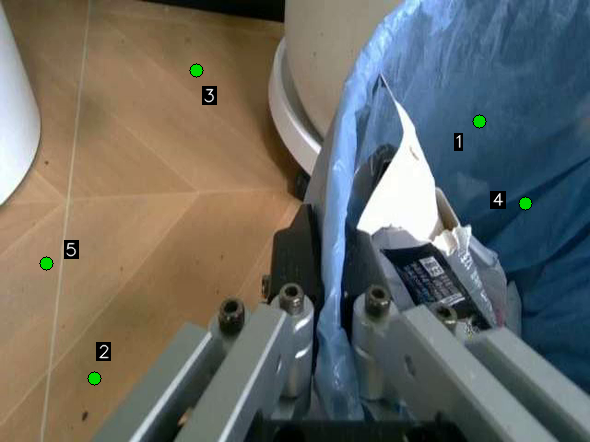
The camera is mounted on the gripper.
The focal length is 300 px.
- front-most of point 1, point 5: point 1
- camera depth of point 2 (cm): 38
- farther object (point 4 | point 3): point 3
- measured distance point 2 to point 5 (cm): 15
